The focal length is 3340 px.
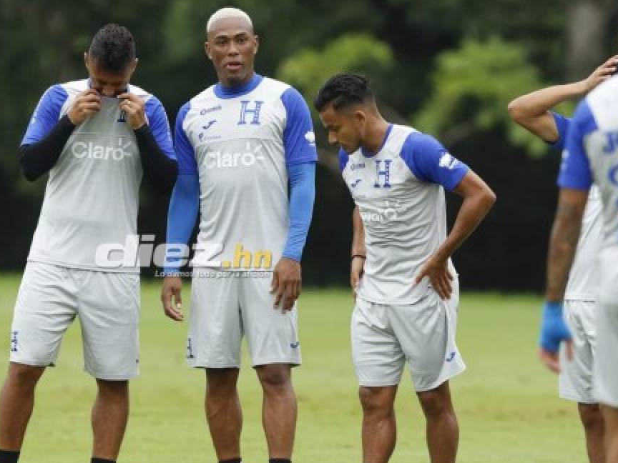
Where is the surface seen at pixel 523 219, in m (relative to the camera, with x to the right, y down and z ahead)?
(5.01, -0.27, 77.87)

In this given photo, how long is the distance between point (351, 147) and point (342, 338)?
97.1ft

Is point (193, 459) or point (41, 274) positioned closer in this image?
point (41, 274)

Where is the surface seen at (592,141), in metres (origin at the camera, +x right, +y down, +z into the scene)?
(1.16, -0.37, 13.72)

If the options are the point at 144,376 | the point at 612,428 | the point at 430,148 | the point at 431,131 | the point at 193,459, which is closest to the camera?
the point at 612,428

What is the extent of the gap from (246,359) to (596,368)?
86.3ft

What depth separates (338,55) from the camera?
77020mm

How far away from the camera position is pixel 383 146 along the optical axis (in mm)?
17631

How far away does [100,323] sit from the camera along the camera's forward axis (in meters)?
18.7

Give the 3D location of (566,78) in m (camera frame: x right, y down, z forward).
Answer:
(6.01, -3.57, 77.89)

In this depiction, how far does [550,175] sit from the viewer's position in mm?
76379

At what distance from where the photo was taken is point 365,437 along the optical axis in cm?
1764

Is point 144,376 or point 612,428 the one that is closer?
point 612,428

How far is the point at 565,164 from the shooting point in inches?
550

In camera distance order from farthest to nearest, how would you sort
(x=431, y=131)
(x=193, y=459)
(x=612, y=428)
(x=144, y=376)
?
(x=431, y=131) → (x=144, y=376) → (x=193, y=459) → (x=612, y=428)

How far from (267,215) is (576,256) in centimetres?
176

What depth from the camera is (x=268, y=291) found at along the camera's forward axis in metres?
18.7

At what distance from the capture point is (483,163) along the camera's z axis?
7793 centimetres

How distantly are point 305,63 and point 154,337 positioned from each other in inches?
1153

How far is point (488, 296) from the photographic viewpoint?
75482 millimetres

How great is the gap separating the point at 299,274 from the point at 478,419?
11.6 metres

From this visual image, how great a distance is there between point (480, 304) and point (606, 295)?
53874mm

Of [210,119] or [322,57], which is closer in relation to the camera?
[210,119]
